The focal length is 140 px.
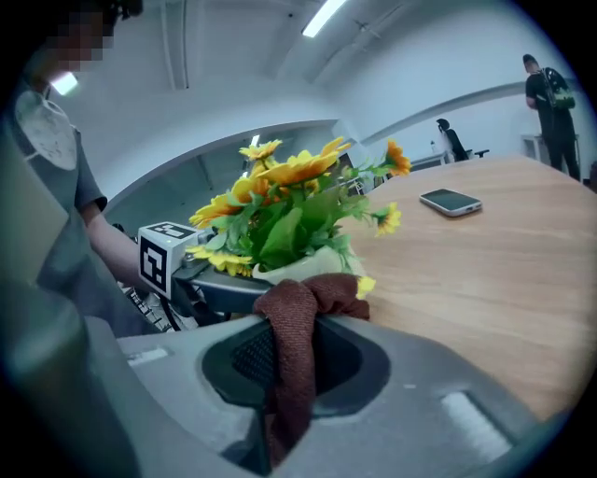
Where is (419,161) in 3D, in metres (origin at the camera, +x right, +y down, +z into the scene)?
(1.654, -1.097, 1.474)

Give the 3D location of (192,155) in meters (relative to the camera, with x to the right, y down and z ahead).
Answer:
(-1.554, -1.214, 1.536)

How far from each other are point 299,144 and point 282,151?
110.2cm

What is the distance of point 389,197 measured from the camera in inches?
18.50

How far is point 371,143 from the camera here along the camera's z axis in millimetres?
2483

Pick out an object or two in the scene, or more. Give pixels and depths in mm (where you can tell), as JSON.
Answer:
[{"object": "brown cloth", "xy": [294, 327], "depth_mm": 79}, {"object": "pot", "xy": [312, 263]}]

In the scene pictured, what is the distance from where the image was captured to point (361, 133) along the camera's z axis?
2.445 m

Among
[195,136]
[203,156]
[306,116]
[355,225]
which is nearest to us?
[355,225]

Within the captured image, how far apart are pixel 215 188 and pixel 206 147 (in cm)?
450.4

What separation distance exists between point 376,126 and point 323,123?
3.588ft

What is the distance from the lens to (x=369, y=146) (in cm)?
255.6

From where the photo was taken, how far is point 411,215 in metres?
0.265

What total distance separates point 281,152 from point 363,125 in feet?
11.146

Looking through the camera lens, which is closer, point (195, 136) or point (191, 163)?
point (195, 136)

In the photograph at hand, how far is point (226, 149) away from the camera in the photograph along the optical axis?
3627mm

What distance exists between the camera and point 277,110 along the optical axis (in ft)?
6.160

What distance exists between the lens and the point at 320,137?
3.296 metres

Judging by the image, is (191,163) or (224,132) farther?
(191,163)
